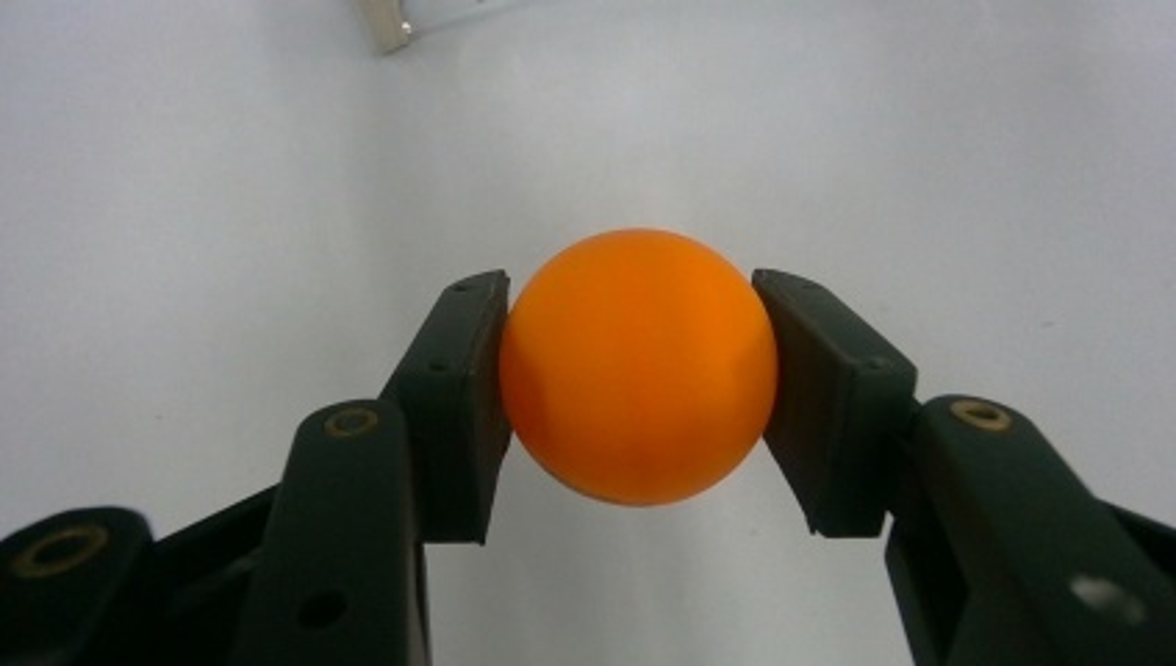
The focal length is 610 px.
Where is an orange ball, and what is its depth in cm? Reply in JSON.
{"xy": [639, 342], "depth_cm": 8.5}
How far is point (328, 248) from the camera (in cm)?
18.0
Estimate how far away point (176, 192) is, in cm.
18.3
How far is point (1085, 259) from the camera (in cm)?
17.0
